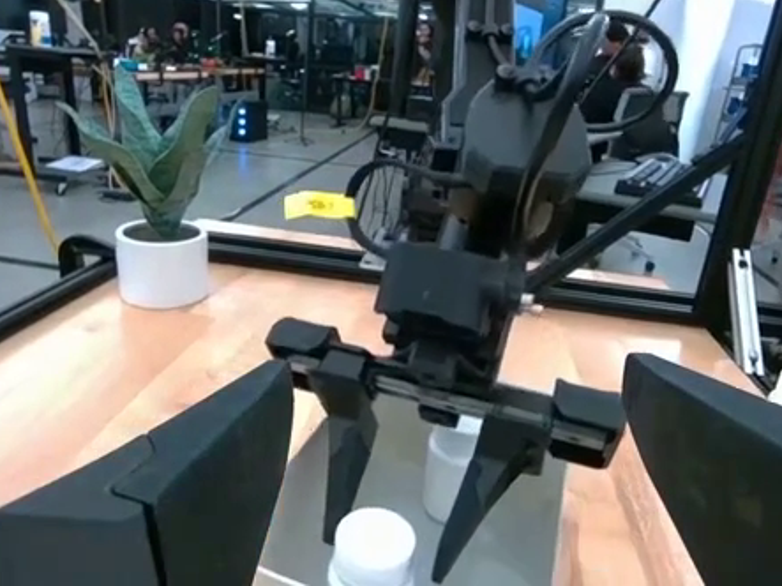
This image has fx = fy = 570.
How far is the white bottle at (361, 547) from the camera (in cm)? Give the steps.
Real size ≈ 3.5 cm
Opposite edges: (334, 547), (413, 547)
Apparent size = 413 - 334 = 79 px
Distance = focal length * real size / apparent size = 570 * 3.5 / 79 = 25.3 cm
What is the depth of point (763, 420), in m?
0.074
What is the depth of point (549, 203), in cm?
27.6
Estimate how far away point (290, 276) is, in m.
0.740
